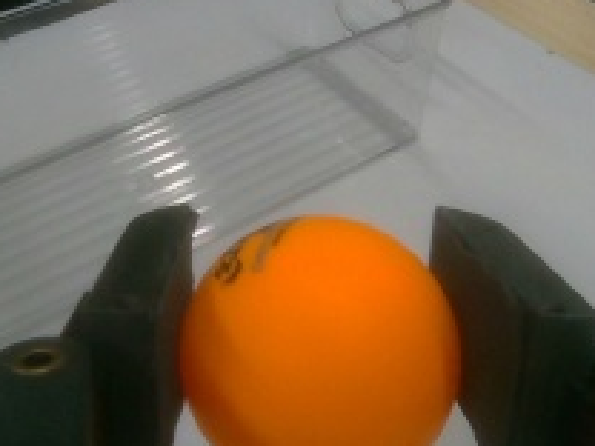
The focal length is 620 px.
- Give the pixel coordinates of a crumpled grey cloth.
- No crumpled grey cloth in view, so I can't say.
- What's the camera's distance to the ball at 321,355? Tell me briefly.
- Around 7.2 centimetres.
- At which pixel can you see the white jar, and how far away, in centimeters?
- I don't see the white jar anywhere in the frame.
